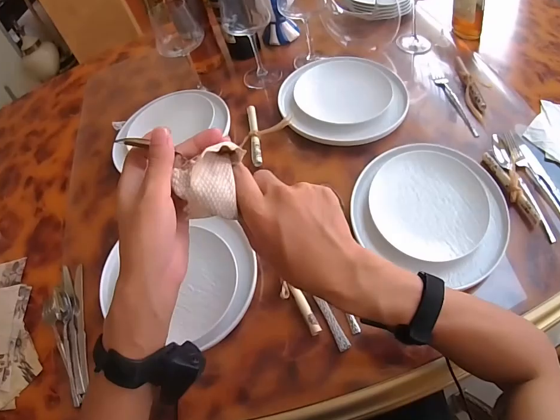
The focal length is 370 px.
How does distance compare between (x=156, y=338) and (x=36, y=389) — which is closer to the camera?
(x=156, y=338)

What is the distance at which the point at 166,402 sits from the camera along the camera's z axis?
310mm

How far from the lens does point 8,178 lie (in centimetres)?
70.3

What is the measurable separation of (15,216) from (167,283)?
22.92 inches

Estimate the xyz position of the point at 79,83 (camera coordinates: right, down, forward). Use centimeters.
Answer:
(-53.9, -35.6, 85.6)

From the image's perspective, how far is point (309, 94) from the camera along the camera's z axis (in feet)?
2.00

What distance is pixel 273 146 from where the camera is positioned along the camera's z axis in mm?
606

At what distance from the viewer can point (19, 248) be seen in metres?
0.57

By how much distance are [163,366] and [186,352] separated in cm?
2.4

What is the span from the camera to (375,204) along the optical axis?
1.578 ft

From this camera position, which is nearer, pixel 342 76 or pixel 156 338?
pixel 156 338

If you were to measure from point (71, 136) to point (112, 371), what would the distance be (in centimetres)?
65.2

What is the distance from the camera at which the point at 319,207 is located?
0.988ft

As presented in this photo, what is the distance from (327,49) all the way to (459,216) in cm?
47.5

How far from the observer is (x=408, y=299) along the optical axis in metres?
0.29

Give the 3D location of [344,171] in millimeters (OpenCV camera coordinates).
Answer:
(97, -58, 547)

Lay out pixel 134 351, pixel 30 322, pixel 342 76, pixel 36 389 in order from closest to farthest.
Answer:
pixel 134 351 → pixel 36 389 → pixel 30 322 → pixel 342 76

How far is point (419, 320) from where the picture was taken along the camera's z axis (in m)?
0.29

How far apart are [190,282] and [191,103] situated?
1.140ft

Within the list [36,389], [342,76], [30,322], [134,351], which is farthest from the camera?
[342,76]

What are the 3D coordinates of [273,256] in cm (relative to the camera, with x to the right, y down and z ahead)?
(-0.5, 3.7, 29.8)

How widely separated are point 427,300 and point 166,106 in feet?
1.84

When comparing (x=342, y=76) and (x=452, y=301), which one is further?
(x=342, y=76)
